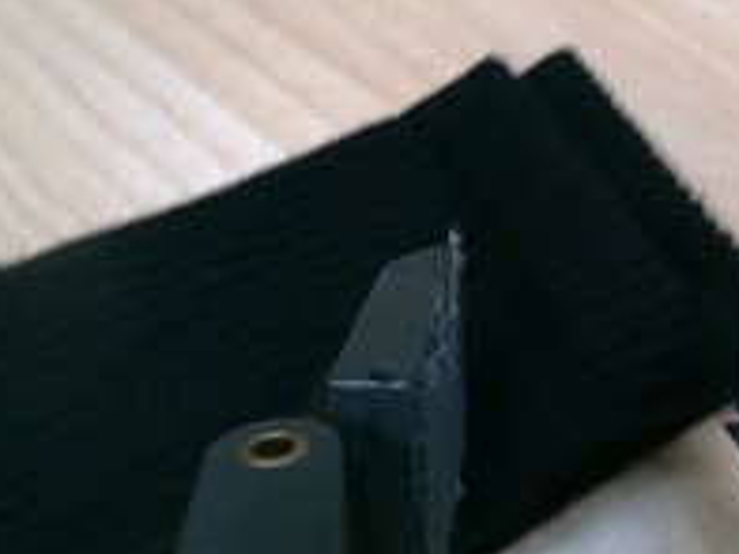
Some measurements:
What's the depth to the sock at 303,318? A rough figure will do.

5 inches

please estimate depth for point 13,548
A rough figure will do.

4 inches

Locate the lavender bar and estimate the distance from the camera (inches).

I don't see a lavender bar.

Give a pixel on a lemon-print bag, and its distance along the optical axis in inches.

I can't see the lemon-print bag here.

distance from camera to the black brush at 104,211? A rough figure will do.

I don't see a black brush.

